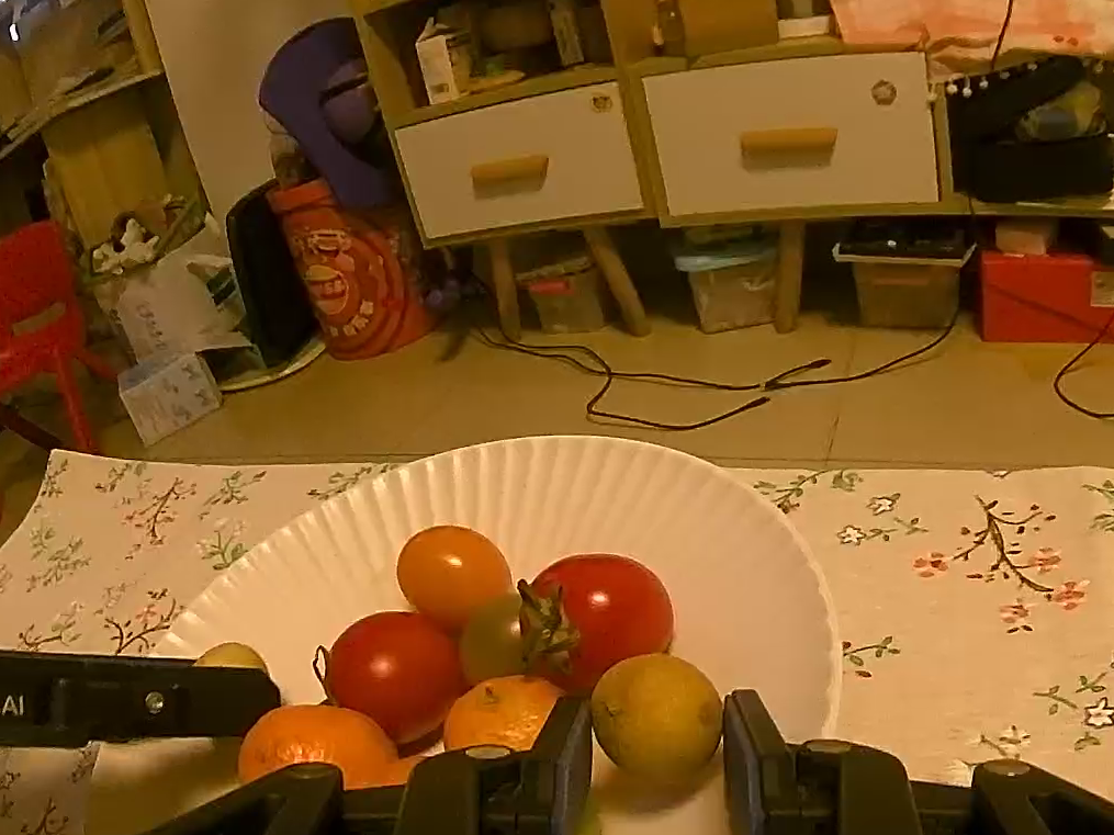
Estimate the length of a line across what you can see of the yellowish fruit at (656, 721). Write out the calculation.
Physical size ≈ 2.3 cm
Opposite edges: (656, 654), (656, 780)
Size in pixels = 780 − 654 = 126 px
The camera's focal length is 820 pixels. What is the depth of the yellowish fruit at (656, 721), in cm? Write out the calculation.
Distance = focal length × physical size ÷ size in pixels = 820 × 2.3 ÷ 126 = 15.0 cm
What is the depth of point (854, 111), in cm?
89.1
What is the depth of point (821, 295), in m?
1.153
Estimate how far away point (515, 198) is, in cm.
110.3
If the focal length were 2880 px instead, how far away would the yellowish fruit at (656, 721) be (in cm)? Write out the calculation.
Distance = focal length × physical size ÷ size in pixels = 2880 × 2.3 ÷ 126 = 52.6 cm
